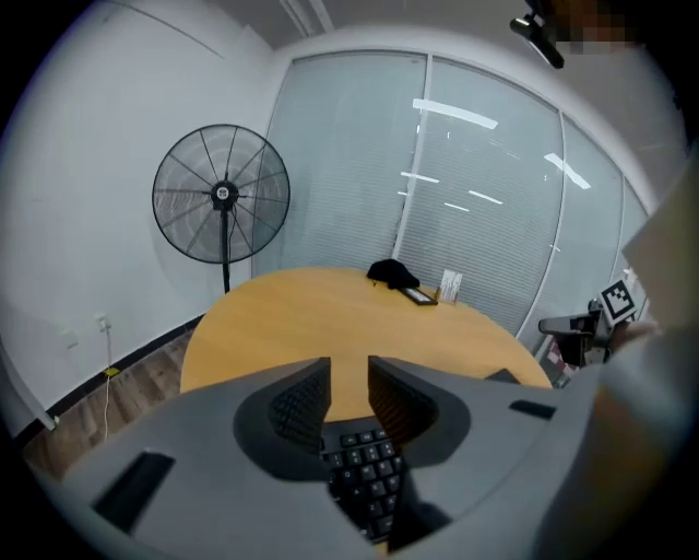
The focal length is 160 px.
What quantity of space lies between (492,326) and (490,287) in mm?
493

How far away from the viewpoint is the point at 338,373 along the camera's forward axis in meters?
0.250

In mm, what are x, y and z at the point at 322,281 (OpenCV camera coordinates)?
(-110, 4, 630)

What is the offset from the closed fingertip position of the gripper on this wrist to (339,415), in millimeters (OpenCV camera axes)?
(-24, 122, 70)

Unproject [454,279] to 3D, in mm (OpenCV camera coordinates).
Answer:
(464, -5, 669)

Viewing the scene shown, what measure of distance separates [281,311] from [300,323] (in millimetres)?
66

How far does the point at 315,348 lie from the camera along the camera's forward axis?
294mm

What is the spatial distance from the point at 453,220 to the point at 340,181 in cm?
70.4

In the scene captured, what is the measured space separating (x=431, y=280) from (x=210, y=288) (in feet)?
5.035

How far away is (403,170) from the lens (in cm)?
81.1

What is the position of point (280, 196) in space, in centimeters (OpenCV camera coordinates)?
(-41.0, -48.6, 84.8)

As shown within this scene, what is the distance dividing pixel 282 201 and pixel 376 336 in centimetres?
88.4

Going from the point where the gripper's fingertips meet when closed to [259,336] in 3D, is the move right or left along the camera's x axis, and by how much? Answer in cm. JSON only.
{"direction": "left", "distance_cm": 18.6}

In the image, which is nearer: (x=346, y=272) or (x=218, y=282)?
(x=346, y=272)

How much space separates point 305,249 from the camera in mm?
1070

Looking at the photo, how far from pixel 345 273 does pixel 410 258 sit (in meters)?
0.418

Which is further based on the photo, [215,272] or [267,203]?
[215,272]

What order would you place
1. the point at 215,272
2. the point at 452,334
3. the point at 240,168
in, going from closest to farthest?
the point at 452,334, the point at 240,168, the point at 215,272

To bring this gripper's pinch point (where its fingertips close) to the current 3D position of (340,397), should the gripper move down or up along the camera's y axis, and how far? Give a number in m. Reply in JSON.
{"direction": "down", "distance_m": 0.114}

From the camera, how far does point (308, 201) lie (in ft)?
3.205

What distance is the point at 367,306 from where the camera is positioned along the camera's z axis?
506mm

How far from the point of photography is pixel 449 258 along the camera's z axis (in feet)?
2.905

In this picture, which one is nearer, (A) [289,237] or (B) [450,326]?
(B) [450,326]

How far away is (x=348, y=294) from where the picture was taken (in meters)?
0.562

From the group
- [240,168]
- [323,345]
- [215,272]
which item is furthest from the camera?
[215,272]

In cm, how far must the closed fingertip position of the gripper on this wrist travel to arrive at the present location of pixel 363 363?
20.0

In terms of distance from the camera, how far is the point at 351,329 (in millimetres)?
375
